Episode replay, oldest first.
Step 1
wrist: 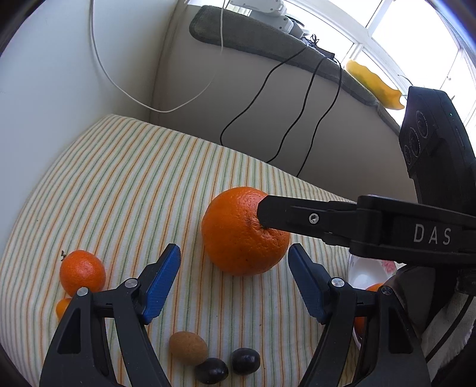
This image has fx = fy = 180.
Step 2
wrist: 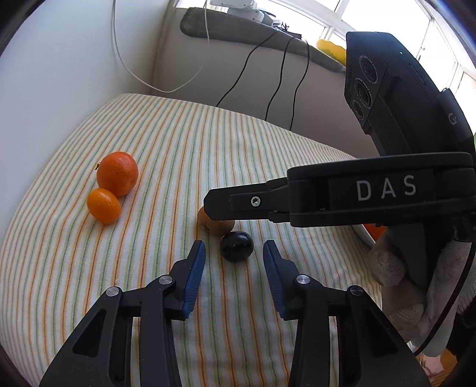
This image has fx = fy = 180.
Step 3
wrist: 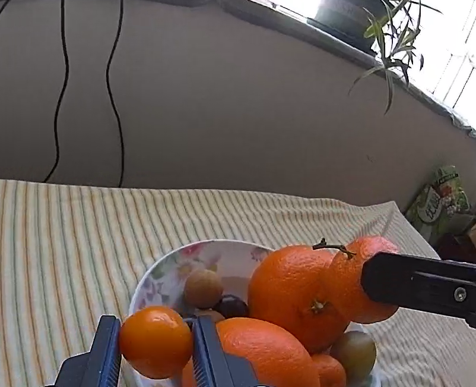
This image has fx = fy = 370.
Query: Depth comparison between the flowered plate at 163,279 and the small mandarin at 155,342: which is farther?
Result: the flowered plate
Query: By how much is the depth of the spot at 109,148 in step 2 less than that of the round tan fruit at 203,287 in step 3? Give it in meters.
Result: 0.061 m
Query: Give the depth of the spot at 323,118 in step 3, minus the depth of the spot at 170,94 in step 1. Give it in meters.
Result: 0.266 m
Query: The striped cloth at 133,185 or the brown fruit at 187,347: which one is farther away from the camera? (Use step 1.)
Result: the striped cloth
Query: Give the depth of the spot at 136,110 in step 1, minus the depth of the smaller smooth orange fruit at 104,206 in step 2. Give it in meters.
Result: 0.195 m
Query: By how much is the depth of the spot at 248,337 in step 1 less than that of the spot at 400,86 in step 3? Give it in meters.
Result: 0.508 m
